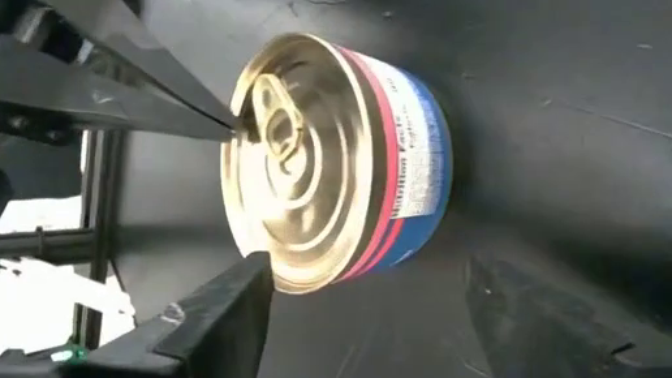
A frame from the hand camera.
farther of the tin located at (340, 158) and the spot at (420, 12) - the spot at (420, 12)
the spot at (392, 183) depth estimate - 12.1 cm
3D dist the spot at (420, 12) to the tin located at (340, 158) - 7.0 cm
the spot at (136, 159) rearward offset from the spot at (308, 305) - 21.9 cm
